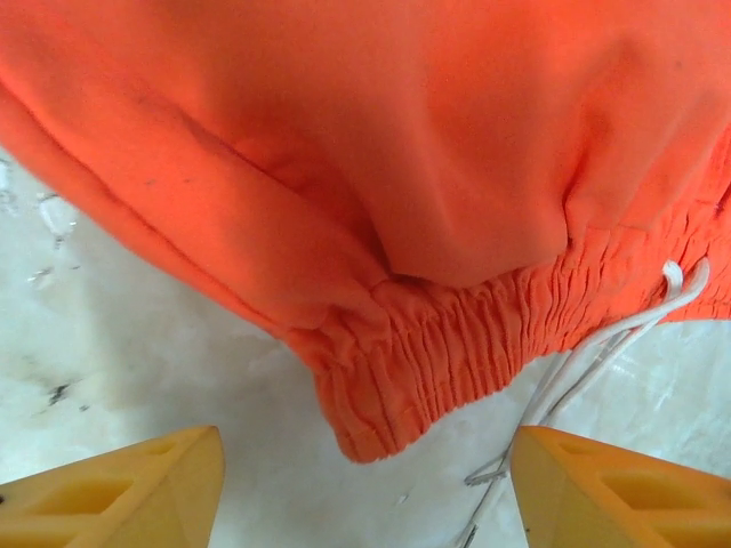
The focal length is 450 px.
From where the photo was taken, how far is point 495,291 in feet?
0.409

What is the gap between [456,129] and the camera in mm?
102

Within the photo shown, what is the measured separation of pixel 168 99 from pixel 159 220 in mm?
22

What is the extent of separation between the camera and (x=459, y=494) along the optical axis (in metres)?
0.190

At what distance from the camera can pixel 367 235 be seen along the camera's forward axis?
0.341 feet

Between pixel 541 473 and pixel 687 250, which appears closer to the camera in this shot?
pixel 541 473

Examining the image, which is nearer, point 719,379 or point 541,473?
point 541,473

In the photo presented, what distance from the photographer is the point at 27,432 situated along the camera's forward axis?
3.96 inches

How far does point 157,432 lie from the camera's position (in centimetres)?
11.5

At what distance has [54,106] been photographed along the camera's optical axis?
0.072 meters

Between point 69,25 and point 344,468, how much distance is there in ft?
0.454

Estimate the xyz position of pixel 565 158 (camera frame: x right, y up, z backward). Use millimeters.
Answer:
(53, 32, -118)

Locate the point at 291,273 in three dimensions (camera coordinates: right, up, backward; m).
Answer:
(-0.015, 0.001, -0.093)

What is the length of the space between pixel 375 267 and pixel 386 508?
0.110 m

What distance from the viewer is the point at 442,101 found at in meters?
0.098

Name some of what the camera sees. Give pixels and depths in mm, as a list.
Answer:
- gathered waistband (457, 343): 122 mm
- white drawstring (640, 319): 173 mm

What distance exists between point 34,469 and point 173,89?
0.093 metres

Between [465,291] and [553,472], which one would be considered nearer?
[553,472]
